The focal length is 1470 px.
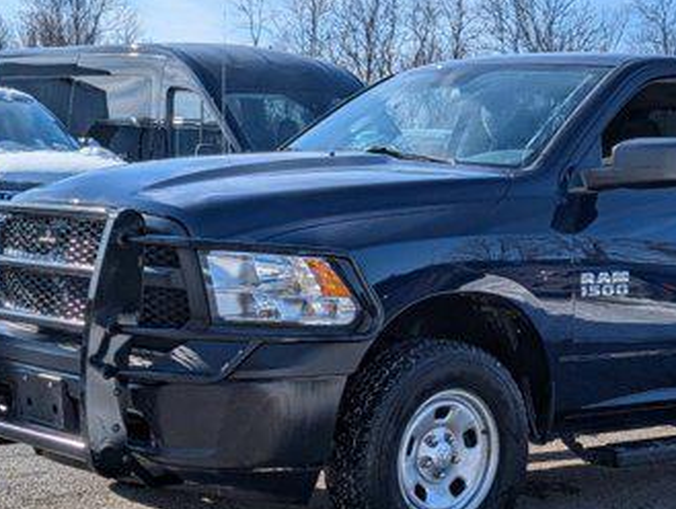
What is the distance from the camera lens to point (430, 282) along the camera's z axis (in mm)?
5023

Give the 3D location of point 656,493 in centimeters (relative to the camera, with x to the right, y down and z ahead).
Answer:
(144, 108, 655)

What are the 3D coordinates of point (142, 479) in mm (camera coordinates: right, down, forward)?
(-642, 743, 4897)

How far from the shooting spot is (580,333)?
5478 mm

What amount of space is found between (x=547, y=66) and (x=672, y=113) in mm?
572

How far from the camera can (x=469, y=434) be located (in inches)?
205

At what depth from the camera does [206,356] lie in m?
4.65

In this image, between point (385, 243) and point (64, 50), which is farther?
point (64, 50)

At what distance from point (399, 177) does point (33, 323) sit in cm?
137

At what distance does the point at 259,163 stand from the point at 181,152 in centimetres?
900

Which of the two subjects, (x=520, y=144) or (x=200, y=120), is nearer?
(x=520, y=144)

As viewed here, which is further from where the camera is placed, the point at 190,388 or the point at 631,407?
the point at 631,407

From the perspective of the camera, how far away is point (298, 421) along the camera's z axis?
4.72 m

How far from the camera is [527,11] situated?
36518 mm

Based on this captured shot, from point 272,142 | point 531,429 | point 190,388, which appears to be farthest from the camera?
point 272,142

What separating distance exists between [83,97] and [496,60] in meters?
10.5

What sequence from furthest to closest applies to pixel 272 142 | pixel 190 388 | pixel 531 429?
pixel 272 142 → pixel 531 429 → pixel 190 388

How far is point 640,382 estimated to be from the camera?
5.72 metres

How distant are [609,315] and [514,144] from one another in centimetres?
76

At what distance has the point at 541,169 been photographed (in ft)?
18.0

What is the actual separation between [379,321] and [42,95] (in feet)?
41.5

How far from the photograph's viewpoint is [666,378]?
229 inches

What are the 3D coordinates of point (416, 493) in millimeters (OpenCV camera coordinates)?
(270, 833, 5086)
